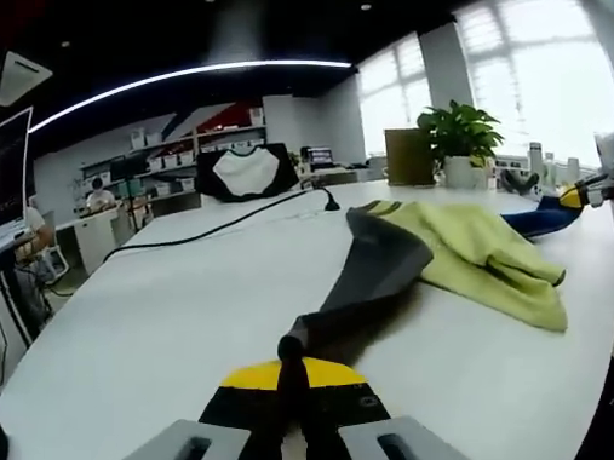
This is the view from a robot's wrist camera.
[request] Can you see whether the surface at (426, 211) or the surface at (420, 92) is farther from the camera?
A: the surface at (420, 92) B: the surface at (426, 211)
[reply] A
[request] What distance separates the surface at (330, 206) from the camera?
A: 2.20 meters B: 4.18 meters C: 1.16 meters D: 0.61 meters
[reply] D
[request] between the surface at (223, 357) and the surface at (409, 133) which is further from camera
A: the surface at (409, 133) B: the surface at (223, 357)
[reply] A
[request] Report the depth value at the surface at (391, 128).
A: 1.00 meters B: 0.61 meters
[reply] A
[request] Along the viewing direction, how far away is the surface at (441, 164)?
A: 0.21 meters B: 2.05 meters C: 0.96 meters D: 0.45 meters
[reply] C
